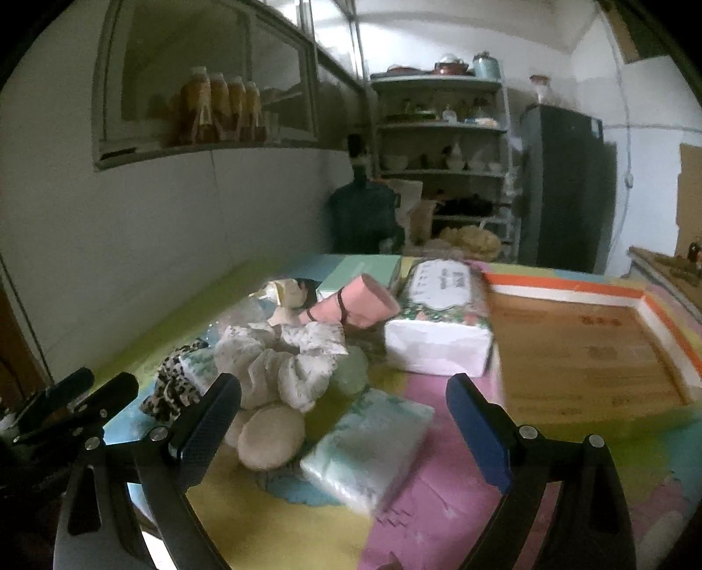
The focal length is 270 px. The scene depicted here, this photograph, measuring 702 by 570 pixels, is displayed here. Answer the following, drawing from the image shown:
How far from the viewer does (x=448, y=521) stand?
0.10m

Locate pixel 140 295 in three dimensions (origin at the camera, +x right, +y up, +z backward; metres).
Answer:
(-0.310, 0.006, -0.322)

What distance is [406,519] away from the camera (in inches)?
4.33

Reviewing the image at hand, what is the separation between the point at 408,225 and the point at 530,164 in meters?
1.17

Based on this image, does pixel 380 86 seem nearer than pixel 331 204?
No

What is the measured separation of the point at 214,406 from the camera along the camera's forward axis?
8.1cm

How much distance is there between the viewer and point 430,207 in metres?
1.32

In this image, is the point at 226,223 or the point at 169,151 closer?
the point at 169,151

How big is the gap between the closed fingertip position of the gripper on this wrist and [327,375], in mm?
44

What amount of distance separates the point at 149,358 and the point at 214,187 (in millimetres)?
350

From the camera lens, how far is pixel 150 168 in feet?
1.00

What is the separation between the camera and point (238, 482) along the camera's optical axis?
0.449 ft

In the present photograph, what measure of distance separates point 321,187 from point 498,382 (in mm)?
934

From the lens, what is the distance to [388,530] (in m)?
0.11

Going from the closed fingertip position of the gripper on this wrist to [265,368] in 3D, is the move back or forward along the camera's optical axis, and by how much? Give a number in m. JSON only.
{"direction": "forward", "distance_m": 0.040}

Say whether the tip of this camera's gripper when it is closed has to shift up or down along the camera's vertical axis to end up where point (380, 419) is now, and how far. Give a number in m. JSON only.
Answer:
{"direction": "down", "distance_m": 0.034}

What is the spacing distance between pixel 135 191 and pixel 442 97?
2.20 metres

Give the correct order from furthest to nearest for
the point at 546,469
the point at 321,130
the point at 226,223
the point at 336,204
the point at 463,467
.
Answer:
the point at 321,130, the point at 336,204, the point at 226,223, the point at 463,467, the point at 546,469

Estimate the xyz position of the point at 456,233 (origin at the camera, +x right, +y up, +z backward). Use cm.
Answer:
(55.2, 33.5, -124.8)

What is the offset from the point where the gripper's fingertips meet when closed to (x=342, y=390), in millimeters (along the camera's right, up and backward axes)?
(-3, -33, -70)

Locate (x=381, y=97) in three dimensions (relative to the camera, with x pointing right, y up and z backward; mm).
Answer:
(284, 1620, -1716)

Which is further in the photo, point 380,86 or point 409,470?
point 380,86

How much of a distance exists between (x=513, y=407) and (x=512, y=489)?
5.82 inches

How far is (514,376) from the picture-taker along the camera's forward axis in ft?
0.61

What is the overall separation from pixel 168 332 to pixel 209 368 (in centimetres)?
20.7

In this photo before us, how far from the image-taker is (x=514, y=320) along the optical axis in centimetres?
25.5

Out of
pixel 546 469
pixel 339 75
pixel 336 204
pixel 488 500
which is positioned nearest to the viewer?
pixel 546 469
